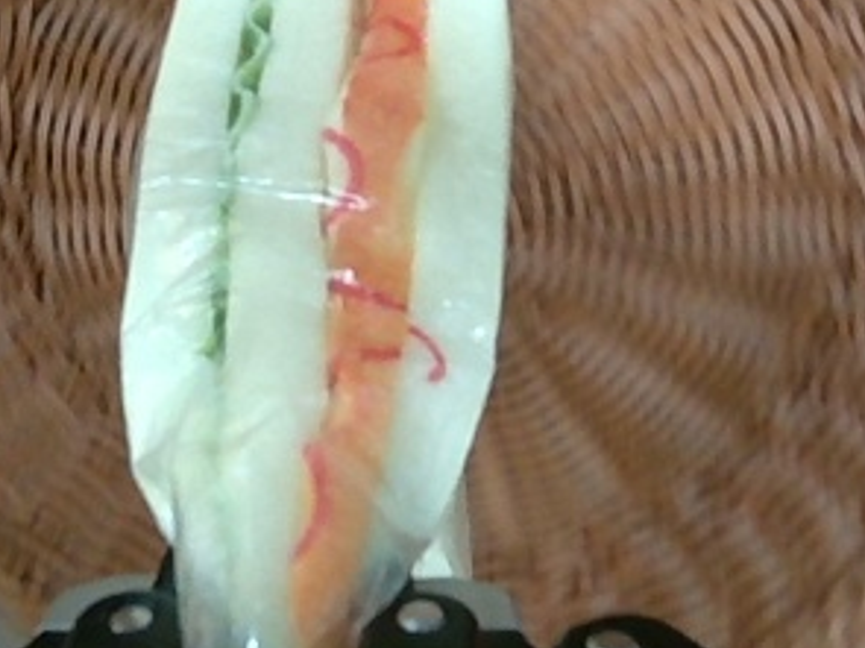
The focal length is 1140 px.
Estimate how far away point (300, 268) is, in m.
0.136
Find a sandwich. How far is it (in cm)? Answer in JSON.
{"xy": [321, 297], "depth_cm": 13.4}
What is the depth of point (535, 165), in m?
0.290
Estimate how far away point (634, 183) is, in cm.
28.8
